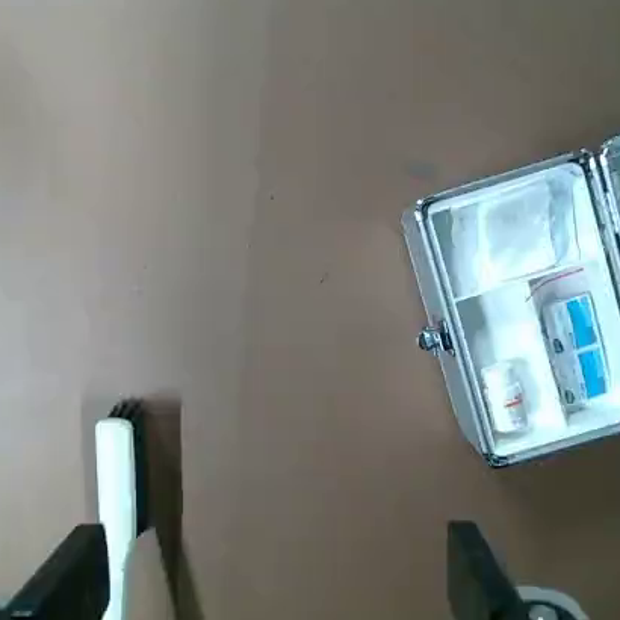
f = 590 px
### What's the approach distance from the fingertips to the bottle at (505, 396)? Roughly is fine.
36cm

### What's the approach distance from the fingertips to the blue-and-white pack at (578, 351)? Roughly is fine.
38cm

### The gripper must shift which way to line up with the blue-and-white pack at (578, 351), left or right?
right

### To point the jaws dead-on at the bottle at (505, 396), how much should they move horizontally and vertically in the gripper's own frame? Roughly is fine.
18cm right / 5cm down

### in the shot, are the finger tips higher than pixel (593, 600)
yes

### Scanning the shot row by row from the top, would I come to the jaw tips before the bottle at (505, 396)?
no

